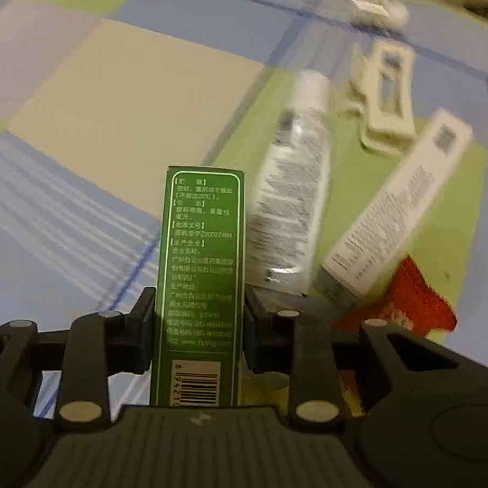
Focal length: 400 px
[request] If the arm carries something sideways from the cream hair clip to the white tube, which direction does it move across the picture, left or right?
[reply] Left.
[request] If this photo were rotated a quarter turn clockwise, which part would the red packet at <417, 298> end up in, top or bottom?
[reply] Bottom.
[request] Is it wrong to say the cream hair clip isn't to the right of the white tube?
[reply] Yes.
